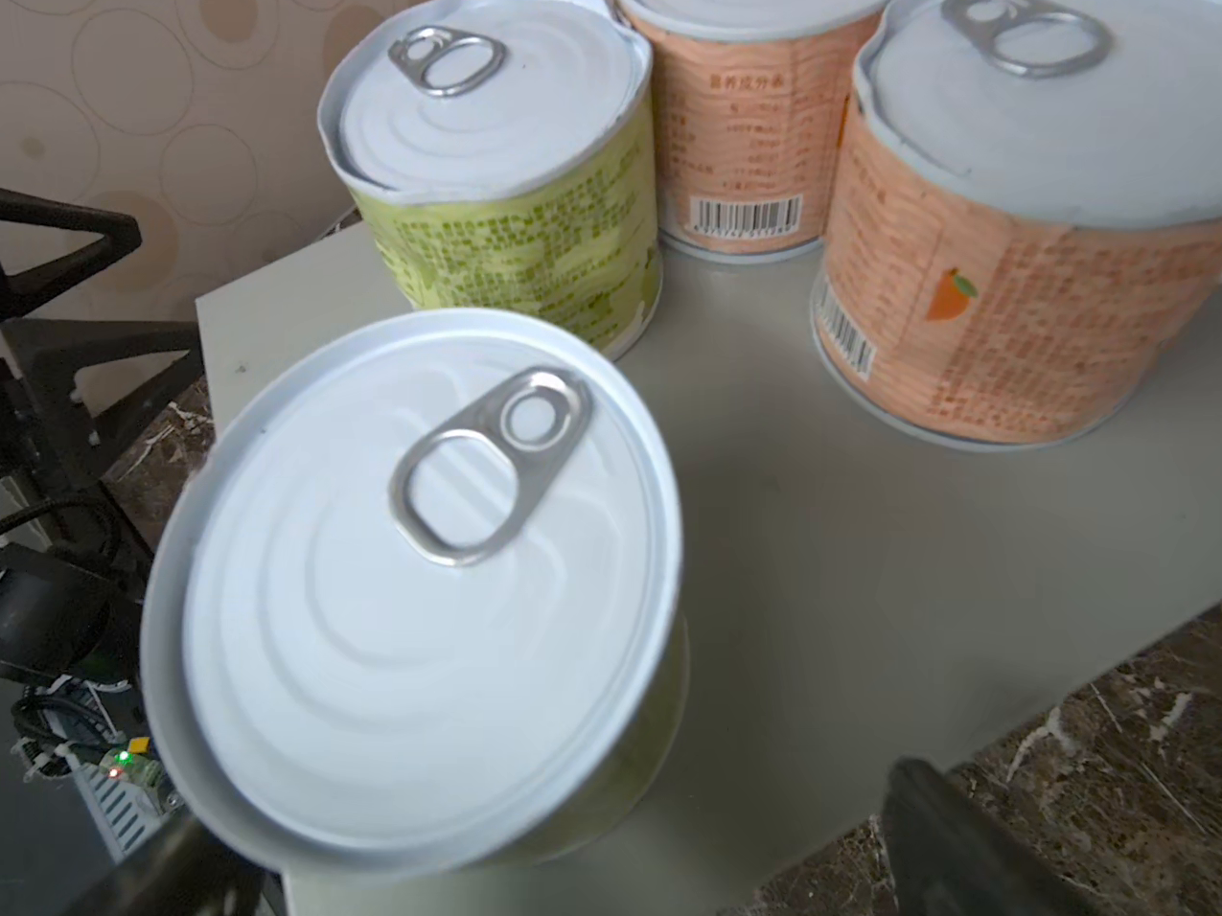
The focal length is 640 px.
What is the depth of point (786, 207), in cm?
17.0
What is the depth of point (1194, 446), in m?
0.138
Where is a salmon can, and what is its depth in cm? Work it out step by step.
Location: (1103, 100)
Edges: (880, 28), (1202, 302)
Apparent span = √((1202 − 880)² + (302 − 28)²) = 423 px
True span ≈ 7.4 cm
Depth = focal length × true span / apparent span = 640 × 7.4 / 423 = 11.2 cm
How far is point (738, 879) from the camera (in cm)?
11.4
